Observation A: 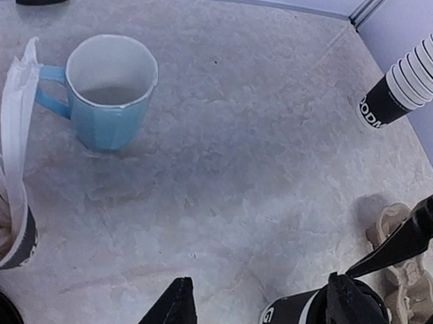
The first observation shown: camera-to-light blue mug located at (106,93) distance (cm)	30.2
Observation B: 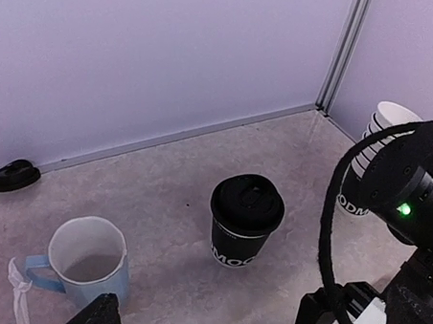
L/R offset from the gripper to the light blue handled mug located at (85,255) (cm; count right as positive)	-19.0
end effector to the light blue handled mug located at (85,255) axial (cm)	19.5
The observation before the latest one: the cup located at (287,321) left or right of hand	right
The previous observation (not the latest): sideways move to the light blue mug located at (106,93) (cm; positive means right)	-15.9
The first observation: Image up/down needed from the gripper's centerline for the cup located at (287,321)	down
